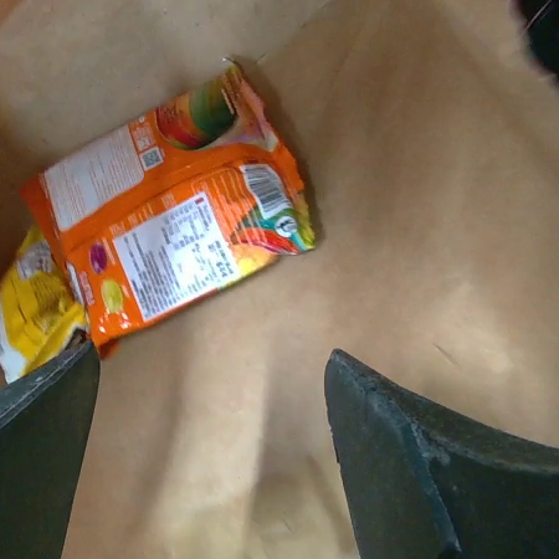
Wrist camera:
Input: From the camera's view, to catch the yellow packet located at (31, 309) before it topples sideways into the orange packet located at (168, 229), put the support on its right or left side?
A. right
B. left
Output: A. right
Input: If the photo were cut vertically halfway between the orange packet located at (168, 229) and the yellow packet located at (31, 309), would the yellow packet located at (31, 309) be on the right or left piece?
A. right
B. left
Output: B. left
